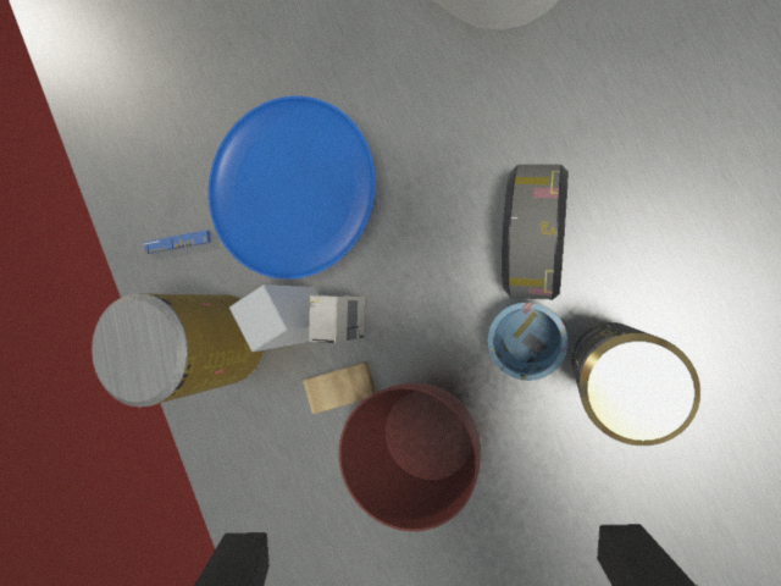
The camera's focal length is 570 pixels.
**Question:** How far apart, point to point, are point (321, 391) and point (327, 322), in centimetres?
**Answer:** ~8.0 cm

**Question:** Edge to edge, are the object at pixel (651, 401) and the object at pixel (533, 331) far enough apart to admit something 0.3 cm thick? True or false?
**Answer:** true

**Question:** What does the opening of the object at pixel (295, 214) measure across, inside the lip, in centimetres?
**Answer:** ~14.0 cm

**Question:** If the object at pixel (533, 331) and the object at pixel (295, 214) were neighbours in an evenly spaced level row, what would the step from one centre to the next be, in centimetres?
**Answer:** ~21.7 cm

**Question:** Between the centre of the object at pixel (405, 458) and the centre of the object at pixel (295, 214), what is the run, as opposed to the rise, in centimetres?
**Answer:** ~21.8 cm

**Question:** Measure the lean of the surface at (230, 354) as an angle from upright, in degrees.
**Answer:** ~0°

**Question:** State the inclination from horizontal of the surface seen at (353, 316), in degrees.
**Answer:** ~90°

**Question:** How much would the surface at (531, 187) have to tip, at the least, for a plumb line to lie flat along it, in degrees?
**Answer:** ~58°

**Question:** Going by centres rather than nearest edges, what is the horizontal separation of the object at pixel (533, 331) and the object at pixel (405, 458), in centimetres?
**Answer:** ~10.6 cm

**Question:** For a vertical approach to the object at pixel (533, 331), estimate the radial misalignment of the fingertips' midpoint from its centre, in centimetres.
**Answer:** ~3.0 cm

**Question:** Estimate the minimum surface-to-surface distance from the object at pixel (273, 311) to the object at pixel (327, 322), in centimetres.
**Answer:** ~0.4 cm

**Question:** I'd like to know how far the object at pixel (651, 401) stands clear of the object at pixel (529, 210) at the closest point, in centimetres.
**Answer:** ~3.0 cm

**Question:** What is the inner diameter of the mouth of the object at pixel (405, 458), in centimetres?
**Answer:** ~8.8 cm

